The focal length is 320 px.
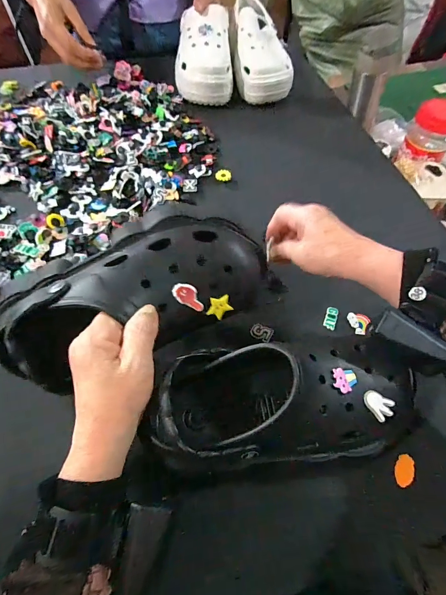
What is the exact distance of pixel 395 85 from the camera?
1.429 m

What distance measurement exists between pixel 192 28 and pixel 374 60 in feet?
1.109

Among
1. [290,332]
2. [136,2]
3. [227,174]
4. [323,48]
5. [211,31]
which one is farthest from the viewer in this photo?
[323,48]

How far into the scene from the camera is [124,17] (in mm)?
740

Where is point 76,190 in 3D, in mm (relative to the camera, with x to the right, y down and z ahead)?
(-220, -154, 523)

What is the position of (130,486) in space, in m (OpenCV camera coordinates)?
(-0.075, 0.156, 0.246)

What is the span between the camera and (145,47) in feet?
2.572

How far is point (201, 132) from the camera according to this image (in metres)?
0.614

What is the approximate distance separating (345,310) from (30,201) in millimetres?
478

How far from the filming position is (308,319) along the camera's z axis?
0.404 metres

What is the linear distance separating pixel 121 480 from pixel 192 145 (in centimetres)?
53.0

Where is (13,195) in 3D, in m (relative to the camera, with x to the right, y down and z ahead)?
(-0.311, -0.144, 0.517)

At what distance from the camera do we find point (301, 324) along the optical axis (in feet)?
1.313

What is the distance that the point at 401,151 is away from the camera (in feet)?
2.288

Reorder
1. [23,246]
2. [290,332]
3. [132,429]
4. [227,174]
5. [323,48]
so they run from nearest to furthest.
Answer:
[132,429] → [290,332] → [23,246] → [227,174] → [323,48]

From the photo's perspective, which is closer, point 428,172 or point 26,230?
point 26,230

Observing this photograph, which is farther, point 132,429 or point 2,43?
point 2,43

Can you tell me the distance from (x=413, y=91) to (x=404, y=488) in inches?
64.42

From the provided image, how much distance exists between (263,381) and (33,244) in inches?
14.10

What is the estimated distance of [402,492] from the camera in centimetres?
28.2

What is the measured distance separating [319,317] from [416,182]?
1.396 ft

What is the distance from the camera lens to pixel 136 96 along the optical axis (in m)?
0.662

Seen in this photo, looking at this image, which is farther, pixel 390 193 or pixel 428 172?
pixel 428 172
